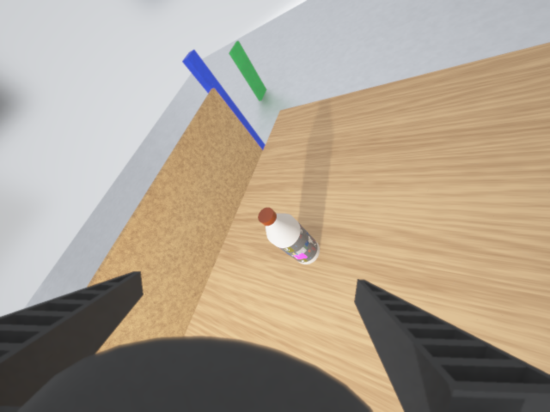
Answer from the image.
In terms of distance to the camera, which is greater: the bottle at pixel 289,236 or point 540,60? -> Point 540,60
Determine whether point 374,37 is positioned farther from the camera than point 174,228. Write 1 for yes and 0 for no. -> 1
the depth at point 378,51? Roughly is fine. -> Approximately 2.0 metres
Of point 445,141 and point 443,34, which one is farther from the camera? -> Point 443,34
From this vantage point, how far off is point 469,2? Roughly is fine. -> Approximately 1.7 metres
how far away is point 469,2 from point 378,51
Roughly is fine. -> Approximately 0.7 metres
